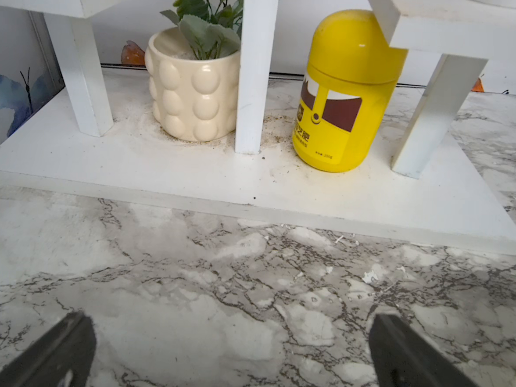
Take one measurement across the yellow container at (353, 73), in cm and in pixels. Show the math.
Physical span ~ 6.7 cm
Edge pixels: (305, 77), (387, 104)
Span in pixels = sqrt((387 - 305)**2 + (104 - 77)**2) = 86 px
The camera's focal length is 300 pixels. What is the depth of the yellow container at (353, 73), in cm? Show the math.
Depth = focal length * physical span / span in pixels = 300 * 6.7 / 86 = 23.4 cm
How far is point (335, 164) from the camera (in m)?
0.265
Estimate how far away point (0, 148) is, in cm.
27.8
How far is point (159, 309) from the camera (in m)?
0.197
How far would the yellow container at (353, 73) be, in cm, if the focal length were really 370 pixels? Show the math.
Depth = focal length * physical span / span in pixels = 370 * 6.7 / 86 = 28.8 cm
